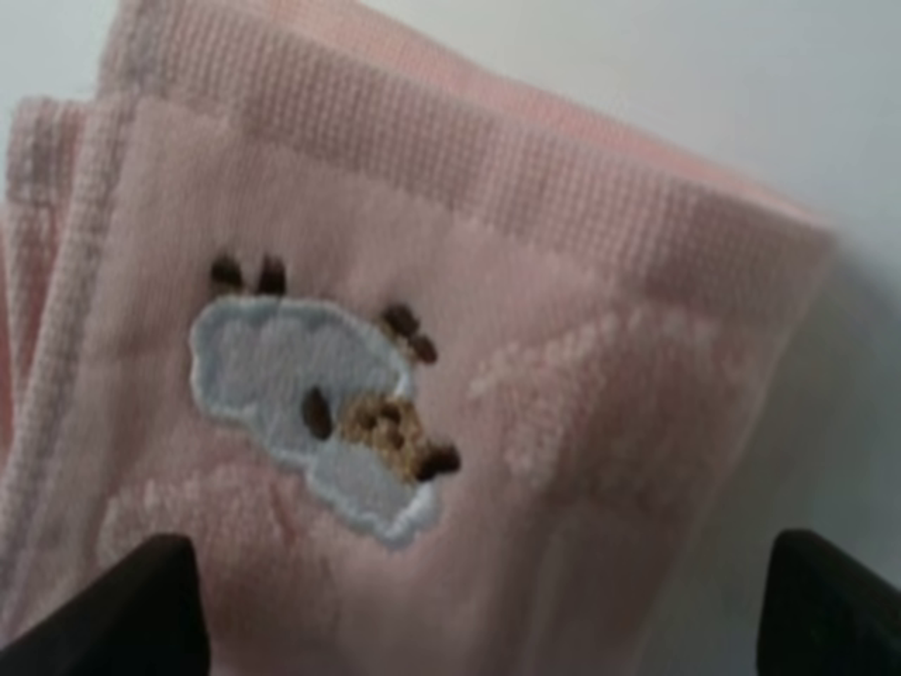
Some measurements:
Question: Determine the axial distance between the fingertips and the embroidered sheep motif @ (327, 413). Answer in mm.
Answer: 11 millimetres along the approach axis.

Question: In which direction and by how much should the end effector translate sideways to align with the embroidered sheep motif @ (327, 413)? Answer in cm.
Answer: Should be 2.0 centimetres to the left.

